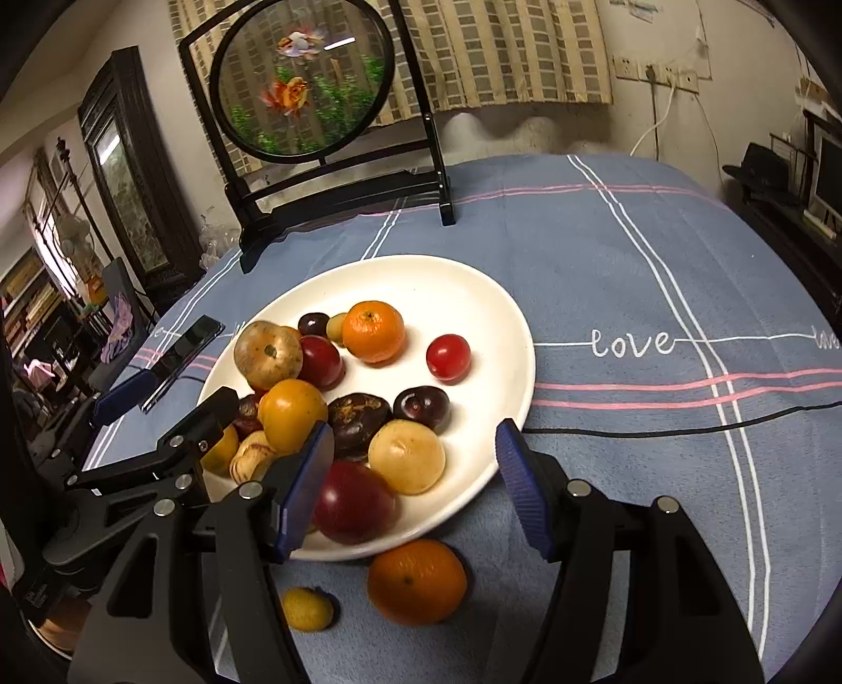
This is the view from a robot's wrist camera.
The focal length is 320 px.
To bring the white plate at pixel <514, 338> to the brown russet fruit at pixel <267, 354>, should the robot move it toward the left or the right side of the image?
left
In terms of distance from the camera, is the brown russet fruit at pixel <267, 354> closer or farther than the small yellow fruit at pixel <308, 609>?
farther
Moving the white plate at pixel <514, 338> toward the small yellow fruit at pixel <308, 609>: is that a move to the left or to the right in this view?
left
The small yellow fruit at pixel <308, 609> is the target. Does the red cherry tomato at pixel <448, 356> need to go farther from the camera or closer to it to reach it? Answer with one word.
closer
